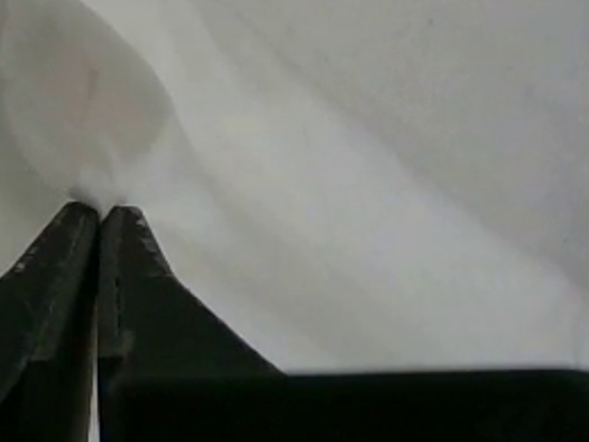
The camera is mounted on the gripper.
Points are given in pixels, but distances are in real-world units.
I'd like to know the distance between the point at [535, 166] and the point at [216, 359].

I get 14.8 inches.

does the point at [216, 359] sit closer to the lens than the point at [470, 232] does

yes

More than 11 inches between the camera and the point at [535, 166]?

yes

